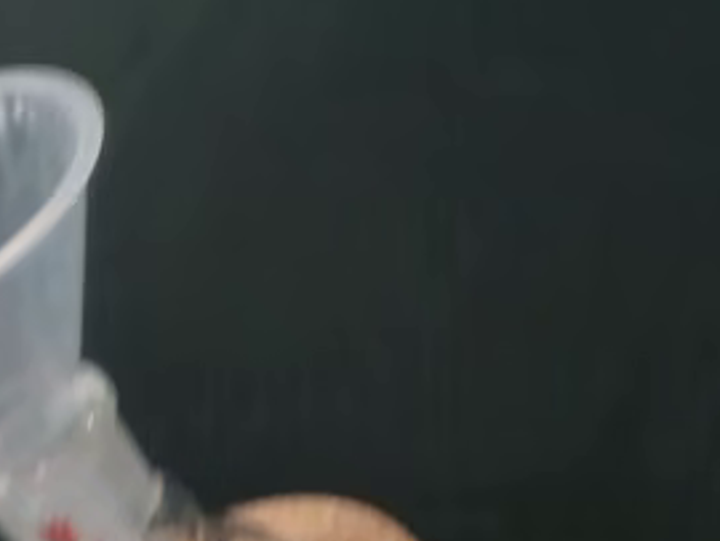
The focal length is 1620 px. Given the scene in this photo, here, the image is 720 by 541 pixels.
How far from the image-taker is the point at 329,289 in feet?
1.279

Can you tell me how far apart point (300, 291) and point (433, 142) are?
0.056m

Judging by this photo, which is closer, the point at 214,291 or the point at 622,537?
the point at 622,537

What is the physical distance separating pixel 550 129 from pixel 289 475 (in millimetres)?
113

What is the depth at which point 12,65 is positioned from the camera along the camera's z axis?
58.1 centimetres

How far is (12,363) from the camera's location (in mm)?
207

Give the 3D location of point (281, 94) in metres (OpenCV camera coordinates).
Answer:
(-0.023, -0.051, 0.474)

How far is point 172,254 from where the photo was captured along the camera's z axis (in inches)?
17.12

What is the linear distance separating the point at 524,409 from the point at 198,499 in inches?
3.00

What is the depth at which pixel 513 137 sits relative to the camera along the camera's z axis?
0.403m

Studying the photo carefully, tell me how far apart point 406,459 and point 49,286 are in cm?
14.3

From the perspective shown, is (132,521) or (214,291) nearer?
(132,521)

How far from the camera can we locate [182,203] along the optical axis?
0.452 meters

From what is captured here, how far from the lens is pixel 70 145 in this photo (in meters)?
0.212

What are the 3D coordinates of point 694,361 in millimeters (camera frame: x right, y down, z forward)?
(65, 18, 316)

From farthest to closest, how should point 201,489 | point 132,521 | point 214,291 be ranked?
point 214,291
point 201,489
point 132,521

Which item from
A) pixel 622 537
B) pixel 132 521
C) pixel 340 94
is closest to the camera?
pixel 132 521

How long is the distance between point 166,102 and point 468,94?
0.116 metres

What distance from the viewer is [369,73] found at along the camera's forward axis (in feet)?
1.509

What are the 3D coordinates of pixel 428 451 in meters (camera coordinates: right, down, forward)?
(0.014, 0.037, 0.331)

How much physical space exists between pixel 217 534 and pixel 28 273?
0.075 meters

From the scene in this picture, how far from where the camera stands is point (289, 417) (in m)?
0.360

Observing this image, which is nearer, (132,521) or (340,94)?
(132,521)
